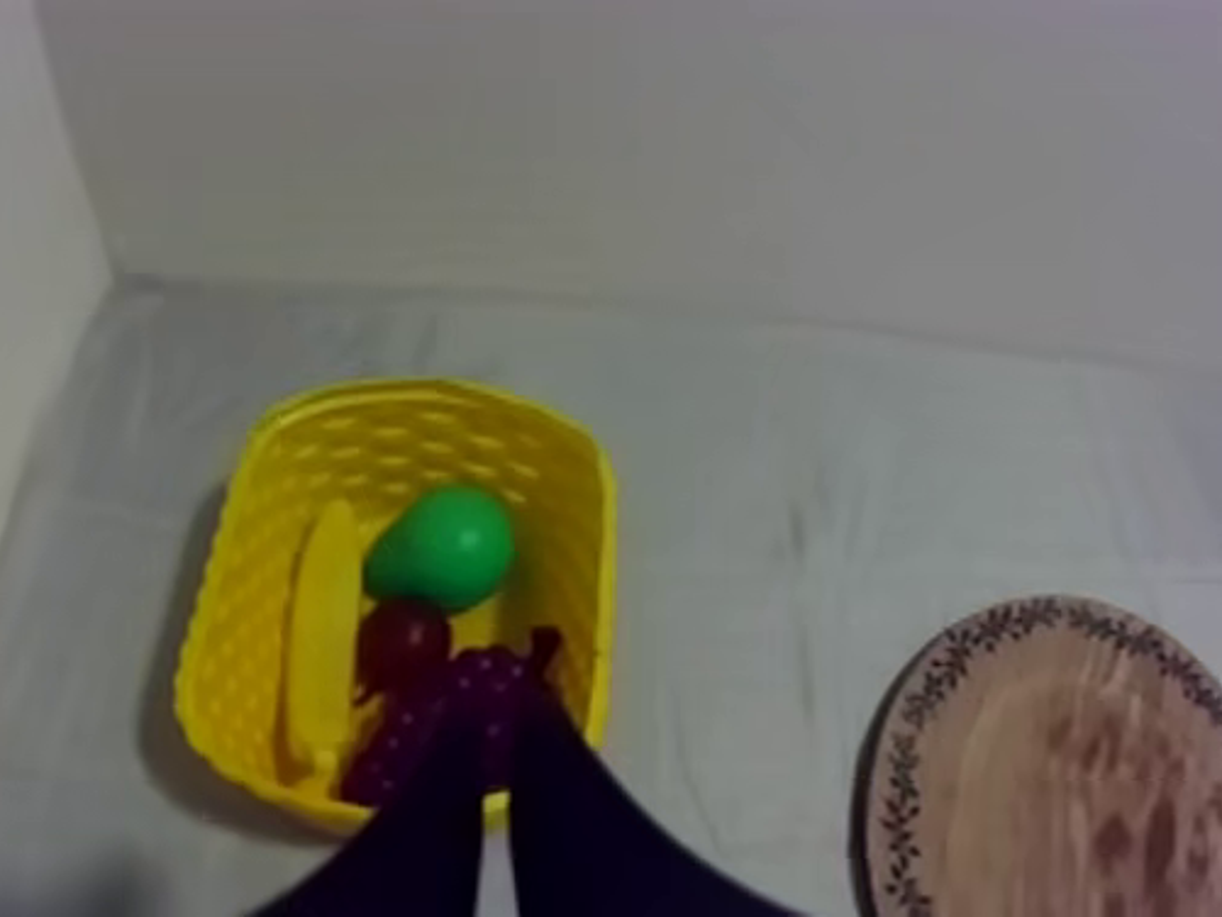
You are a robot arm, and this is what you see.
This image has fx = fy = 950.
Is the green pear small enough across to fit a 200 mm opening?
yep

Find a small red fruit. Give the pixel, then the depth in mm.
x=403, y=640, 483 mm

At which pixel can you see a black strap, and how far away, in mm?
not found

